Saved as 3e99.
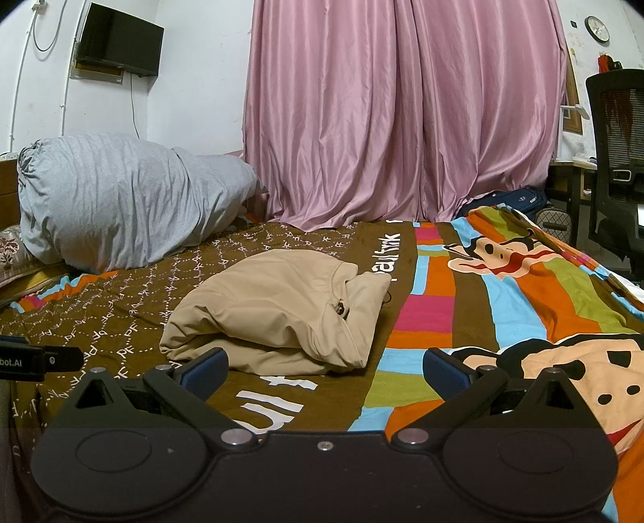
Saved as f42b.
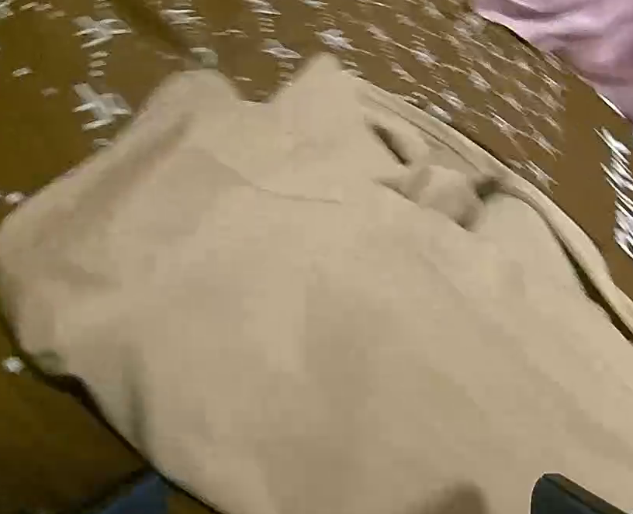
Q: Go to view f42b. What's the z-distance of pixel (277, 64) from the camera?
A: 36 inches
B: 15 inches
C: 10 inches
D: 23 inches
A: B
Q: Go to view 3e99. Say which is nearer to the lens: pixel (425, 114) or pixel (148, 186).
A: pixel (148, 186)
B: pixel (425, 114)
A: A
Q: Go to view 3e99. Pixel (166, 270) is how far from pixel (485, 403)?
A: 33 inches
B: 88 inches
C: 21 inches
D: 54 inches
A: A
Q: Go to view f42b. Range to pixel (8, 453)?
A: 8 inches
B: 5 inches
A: B
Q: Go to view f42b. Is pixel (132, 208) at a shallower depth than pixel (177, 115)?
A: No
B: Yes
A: B
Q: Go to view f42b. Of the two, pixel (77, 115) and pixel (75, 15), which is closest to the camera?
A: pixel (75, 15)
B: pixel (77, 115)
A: B
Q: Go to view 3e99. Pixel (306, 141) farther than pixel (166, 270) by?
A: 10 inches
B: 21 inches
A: B
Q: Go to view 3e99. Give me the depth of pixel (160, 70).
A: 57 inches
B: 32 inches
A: A
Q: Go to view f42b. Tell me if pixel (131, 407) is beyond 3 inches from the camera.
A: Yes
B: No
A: A
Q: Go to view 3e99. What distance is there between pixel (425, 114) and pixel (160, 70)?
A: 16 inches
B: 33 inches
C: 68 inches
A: C
